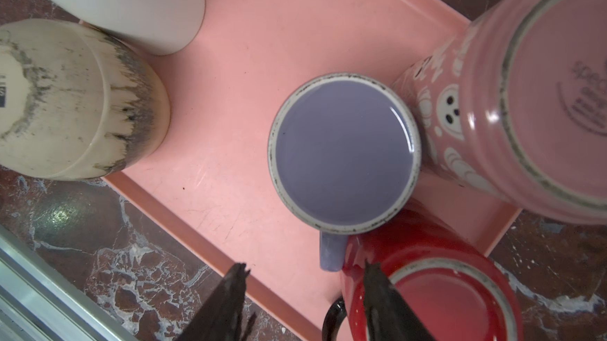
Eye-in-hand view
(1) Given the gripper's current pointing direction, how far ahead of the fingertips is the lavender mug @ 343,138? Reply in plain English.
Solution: The approach depth from the fingertips to the lavender mug @ 343,138 is about 4.1 cm.
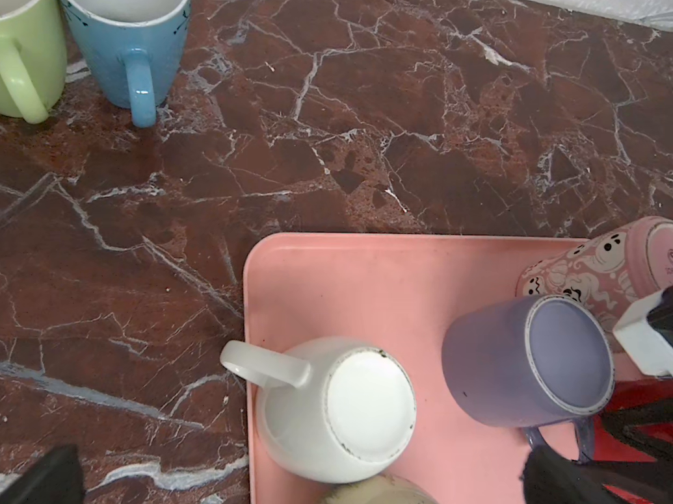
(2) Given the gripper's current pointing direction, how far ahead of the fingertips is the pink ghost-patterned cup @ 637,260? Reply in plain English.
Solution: The approach depth from the fingertips to the pink ghost-patterned cup @ 637,260 is about 19.7 cm.
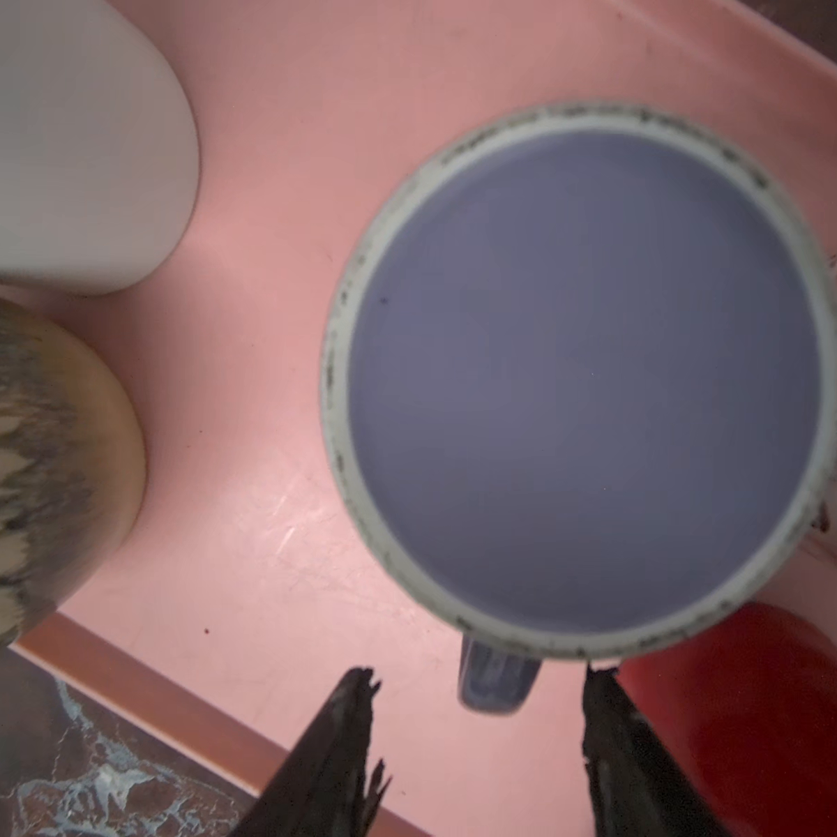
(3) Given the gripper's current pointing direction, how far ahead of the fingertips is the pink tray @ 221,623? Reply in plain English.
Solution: The approach depth from the fingertips to the pink tray @ 221,623 is about 5.7 cm.
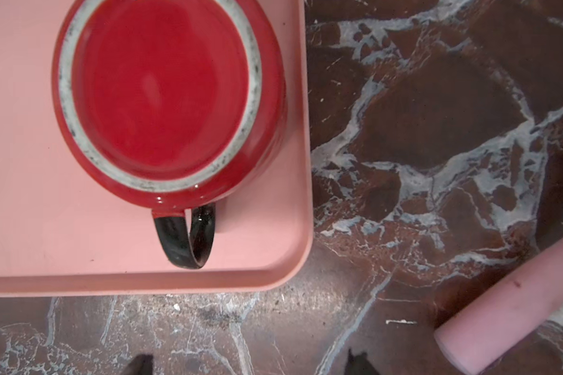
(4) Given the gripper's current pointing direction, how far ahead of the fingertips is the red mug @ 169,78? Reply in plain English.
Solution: The approach depth from the fingertips to the red mug @ 169,78 is about 5.0 cm.
